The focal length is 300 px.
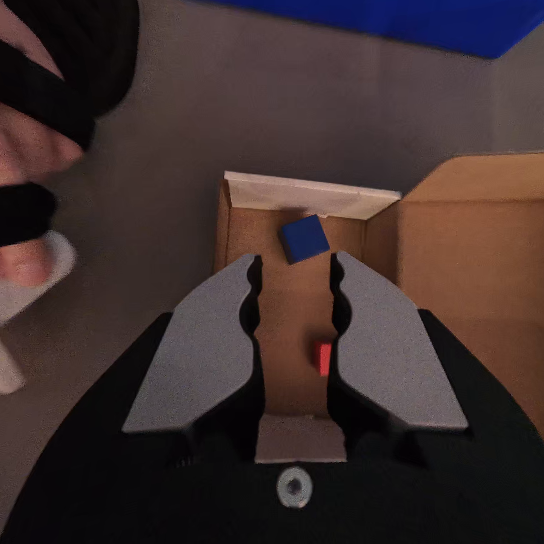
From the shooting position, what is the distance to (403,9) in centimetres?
20.9

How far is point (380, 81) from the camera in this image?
236mm

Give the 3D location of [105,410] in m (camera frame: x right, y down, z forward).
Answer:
(-0.036, 0.030, 0.070)

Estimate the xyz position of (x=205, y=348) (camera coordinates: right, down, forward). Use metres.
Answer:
(-0.017, 0.020, 0.084)

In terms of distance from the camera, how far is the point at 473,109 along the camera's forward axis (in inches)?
9.44

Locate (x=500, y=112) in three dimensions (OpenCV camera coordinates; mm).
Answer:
(193, -135, 241)

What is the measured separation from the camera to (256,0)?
22.1 centimetres

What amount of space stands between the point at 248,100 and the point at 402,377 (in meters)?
0.22

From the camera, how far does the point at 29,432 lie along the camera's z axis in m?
0.20

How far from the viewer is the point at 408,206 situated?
6.73 inches

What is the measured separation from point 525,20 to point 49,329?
38.6cm

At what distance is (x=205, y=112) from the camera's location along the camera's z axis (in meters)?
0.23

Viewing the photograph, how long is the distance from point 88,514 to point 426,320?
8.8cm

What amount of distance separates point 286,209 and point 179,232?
7.6cm

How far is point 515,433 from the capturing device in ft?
0.19

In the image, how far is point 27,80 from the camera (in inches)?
5.35

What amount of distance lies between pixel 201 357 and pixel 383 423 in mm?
47

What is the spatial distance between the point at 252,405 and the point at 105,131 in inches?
8.71
